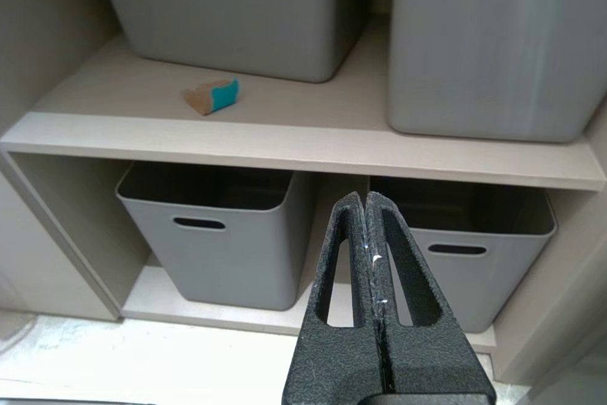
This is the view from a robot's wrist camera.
What's the camera depth reading for the small flat scrap in inches?
19.8 inches.
